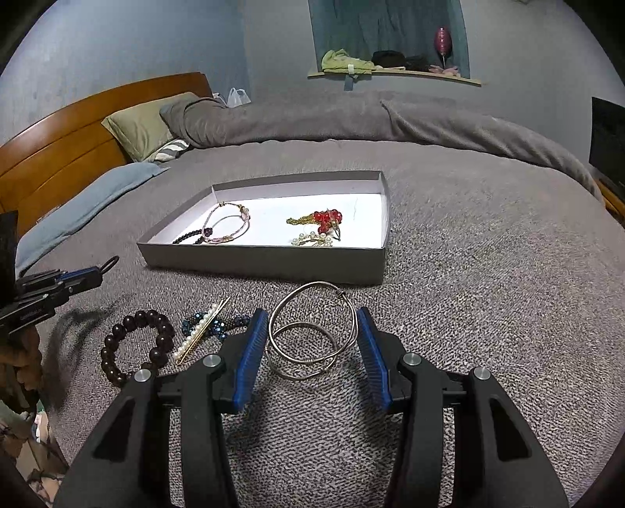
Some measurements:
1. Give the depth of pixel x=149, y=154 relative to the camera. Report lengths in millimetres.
921
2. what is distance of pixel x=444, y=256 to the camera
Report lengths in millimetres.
200
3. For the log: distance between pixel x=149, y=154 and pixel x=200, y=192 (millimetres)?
909
